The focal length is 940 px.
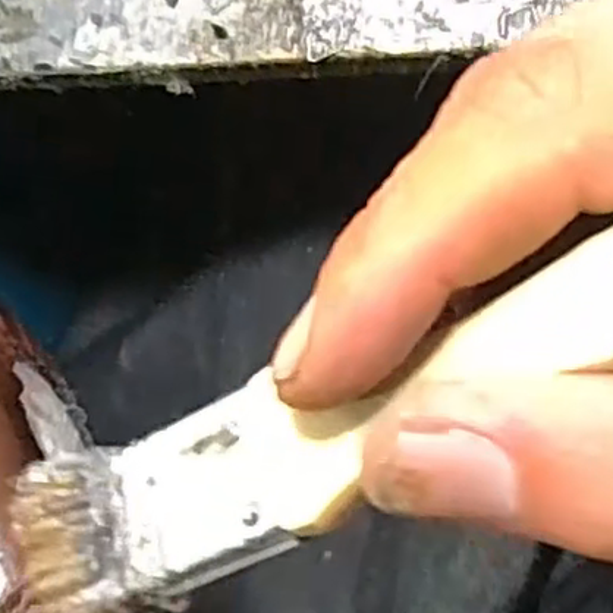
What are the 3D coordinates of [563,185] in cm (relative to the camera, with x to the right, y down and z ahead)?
(2.8, -1.3, 9.9)

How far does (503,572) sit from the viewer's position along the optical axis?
38.9 centimetres

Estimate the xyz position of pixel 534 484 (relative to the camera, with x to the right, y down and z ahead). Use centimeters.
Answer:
(2.5, 1.9, 10.2)

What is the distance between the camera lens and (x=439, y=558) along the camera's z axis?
15.96 inches

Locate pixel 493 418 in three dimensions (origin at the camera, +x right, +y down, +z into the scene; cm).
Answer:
(2.1, 1.2, 10.3)

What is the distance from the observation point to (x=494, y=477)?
104 millimetres

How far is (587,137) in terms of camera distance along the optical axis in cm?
9.7

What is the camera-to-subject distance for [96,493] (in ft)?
0.488

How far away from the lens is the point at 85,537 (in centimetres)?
14.8

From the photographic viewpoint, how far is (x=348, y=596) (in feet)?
1.459

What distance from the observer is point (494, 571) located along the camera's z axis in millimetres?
389

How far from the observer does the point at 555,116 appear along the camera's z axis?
0.096 metres
